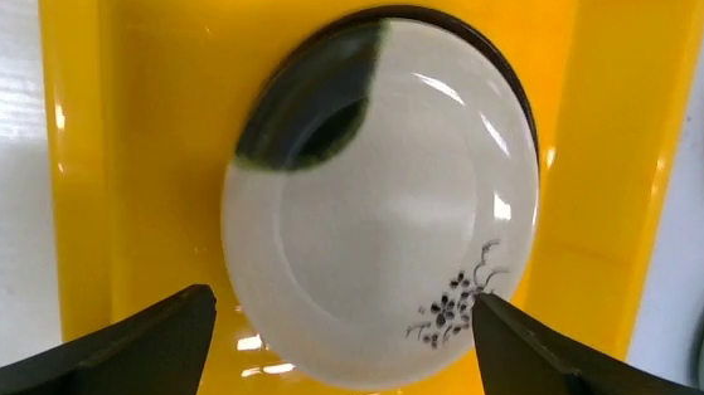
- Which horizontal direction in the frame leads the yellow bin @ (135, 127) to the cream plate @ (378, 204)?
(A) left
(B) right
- (B)
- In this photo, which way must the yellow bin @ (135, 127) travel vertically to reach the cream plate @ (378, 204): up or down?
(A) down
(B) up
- (A)
